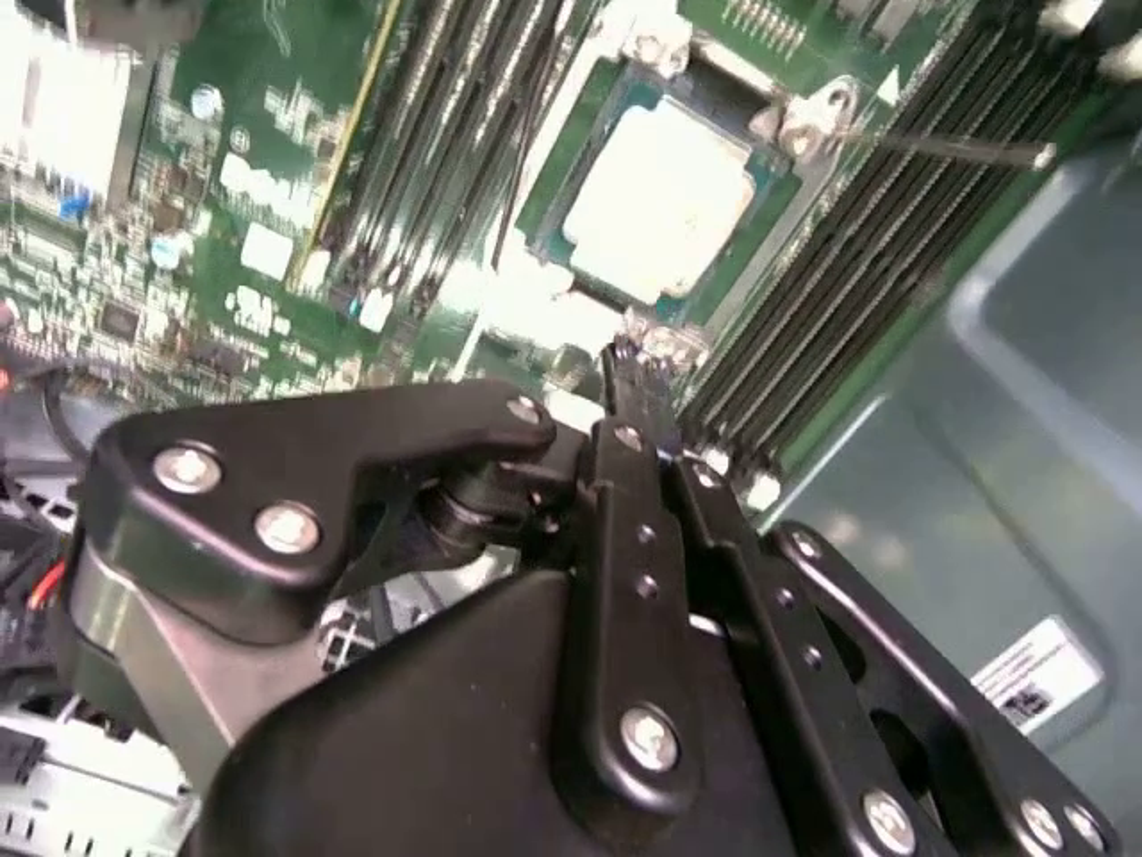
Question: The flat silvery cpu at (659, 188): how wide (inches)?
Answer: roughly 1.7 inches

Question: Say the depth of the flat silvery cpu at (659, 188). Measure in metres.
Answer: Maybe 0.191 metres.

